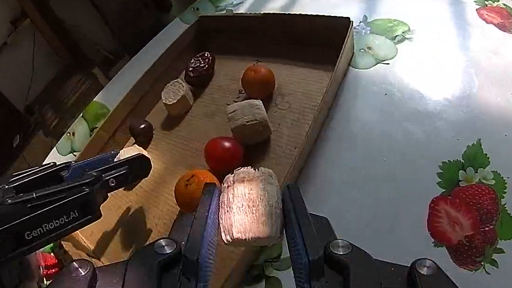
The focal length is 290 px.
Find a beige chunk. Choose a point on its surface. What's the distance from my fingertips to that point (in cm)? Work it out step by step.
Where the fingertips would meet: pixel (250, 195), depth ≈ 12.9 cm
Beige chunk: pixel (251, 218), depth ≈ 10.2 cm
Forward = object depth - fingertip depth = 10.2 - 12.9 = -2.7 cm
Right of the fingertips ≈ 0.0 cm
Down from the fingertips ≈ 0.1 cm
Distance = sqrt(forward^2 + right^2 + down^2) = sqrt((-2.7)^2 + 0.0^2 + 0.1^2) = 2.7 cm
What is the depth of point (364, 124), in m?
0.208
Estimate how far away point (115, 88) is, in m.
0.341
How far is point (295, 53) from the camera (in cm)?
28.3
